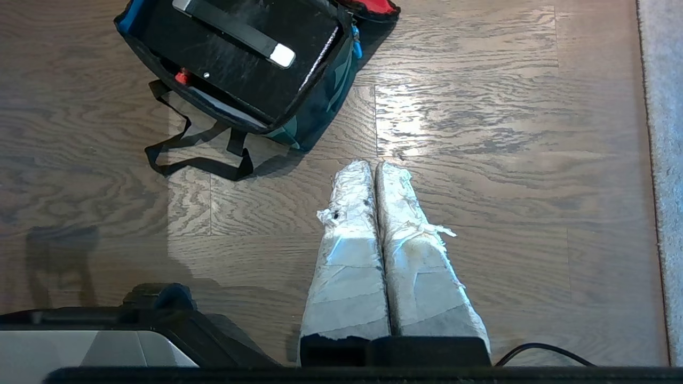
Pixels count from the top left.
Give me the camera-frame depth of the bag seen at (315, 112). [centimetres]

53.3 cm

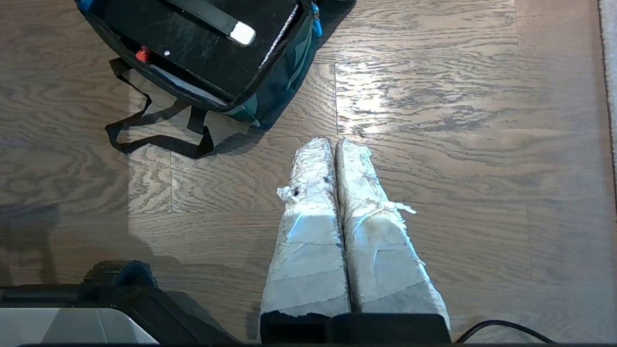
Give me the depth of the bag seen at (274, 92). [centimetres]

53.3 cm

